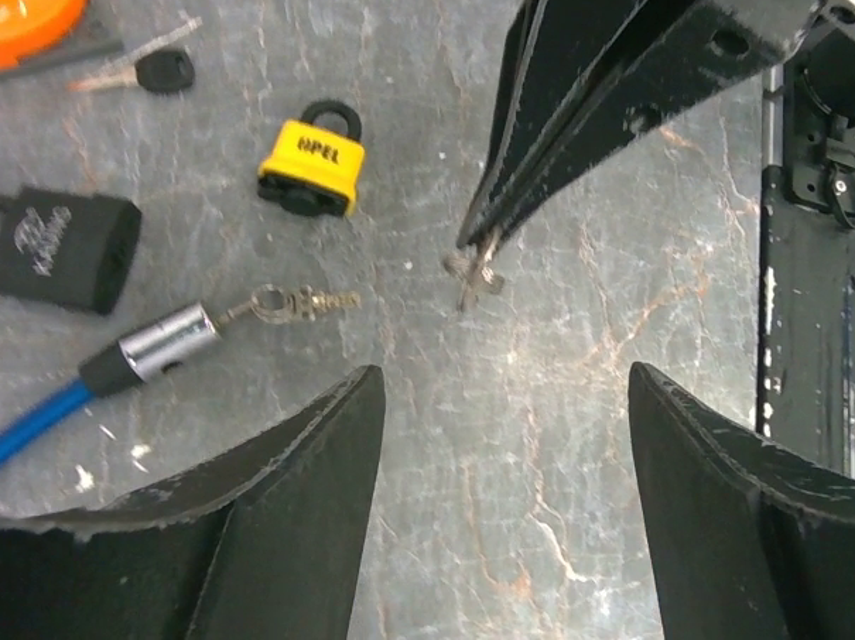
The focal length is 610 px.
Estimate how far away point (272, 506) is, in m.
0.078
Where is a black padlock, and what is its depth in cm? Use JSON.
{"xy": [64, 250], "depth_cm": 27.6}
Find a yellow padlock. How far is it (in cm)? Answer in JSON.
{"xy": [310, 170], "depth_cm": 31.3}
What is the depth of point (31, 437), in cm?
27.1
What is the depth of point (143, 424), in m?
0.291
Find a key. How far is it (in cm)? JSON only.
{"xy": [160, 74], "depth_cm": 33.0}
